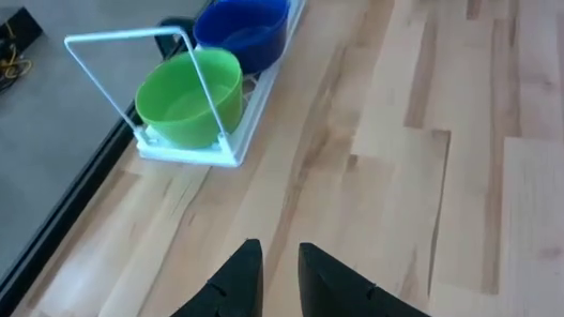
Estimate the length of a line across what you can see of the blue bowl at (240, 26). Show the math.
Physical size ≈ 11.8 cm
Opposite edges: (195, 36), (285, 36)
Size in the image = 285 - 195 = 90 px
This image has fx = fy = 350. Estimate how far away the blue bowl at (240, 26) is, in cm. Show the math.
Depth = focal length * physical size / size in the image = 350 * 11.8 / 90 = 45.9 cm
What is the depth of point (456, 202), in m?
0.291
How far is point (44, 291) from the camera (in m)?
0.346
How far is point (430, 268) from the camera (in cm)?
26.6
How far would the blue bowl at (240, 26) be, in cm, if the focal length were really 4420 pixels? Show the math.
Depth = focal length * physical size / size in the image = 4420 * 11.8 / 90 = 579.5 cm
